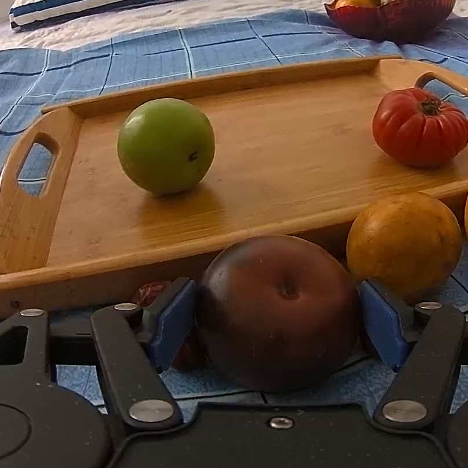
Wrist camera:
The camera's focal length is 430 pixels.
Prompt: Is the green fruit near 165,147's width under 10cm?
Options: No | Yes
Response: Yes

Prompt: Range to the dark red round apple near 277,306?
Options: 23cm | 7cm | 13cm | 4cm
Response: 13cm

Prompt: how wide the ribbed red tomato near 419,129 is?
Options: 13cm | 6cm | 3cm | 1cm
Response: 6cm

